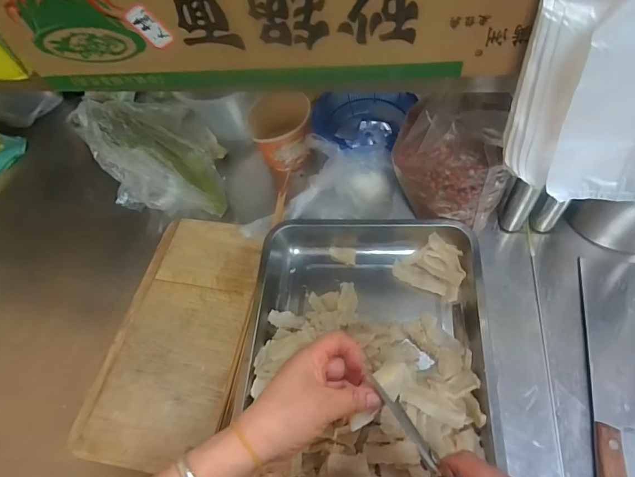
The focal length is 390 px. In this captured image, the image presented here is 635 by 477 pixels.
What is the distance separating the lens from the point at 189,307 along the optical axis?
570 mm

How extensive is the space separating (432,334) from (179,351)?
1.101 feet

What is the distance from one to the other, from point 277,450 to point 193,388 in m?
0.27

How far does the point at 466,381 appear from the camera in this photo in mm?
430

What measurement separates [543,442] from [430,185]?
1.105 feet

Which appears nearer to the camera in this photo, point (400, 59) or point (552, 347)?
point (400, 59)

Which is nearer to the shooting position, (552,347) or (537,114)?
(537,114)

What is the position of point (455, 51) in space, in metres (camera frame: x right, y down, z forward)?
(0.116, -0.156, 0.315)

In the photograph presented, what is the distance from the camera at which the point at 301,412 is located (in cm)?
29.3

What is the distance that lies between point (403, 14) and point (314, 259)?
1.162 ft

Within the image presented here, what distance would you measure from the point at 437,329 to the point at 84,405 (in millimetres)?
461

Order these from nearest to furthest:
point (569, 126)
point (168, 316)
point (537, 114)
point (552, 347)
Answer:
point (569, 126), point (537, 114), point (552, 347), point (168, 316)

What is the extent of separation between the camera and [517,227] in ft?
1.87

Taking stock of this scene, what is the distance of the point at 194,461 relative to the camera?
0.28 m

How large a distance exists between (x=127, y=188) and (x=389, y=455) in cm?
56.0

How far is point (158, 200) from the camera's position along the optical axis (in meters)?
0.67

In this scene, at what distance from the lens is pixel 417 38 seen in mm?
308

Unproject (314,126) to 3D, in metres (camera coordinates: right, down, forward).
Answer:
(-0.004, -0.194, 0.678)

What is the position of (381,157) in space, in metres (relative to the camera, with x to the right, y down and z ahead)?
(0.096, -0.119, 0.570)

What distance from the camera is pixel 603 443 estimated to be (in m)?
0.42

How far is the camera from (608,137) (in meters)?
0.28

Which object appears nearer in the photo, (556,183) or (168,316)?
(556,183)

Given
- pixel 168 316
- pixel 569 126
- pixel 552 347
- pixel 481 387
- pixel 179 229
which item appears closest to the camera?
pixel 569 126
